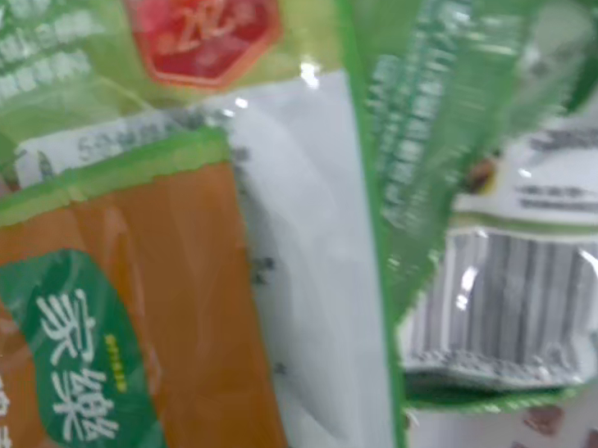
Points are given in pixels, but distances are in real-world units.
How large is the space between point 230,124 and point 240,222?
0.051 ft

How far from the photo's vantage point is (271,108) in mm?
94

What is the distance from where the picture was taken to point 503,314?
5.08 inches

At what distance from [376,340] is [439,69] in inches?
1.61

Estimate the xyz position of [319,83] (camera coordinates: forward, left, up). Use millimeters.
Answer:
(94, -2, 20)

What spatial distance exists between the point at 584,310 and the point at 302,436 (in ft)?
0.201

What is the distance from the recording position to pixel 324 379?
9.7cm

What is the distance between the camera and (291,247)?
0.096 m

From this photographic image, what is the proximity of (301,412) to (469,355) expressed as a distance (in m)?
0.049

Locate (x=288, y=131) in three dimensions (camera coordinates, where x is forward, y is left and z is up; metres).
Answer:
(0.095, 0.003, 0.014)

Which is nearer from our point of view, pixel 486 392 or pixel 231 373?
pixel 231 373

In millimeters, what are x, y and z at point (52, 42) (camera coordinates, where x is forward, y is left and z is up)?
(91, 42, 30)

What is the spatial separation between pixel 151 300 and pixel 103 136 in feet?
0.095

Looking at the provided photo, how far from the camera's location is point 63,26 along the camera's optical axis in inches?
3.56

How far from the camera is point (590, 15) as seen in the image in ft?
0.357

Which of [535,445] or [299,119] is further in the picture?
[535,445]

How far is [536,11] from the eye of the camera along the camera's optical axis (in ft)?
0.334

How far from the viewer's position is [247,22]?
92 mm

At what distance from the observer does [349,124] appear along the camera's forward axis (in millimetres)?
94

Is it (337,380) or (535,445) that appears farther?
(535,445)
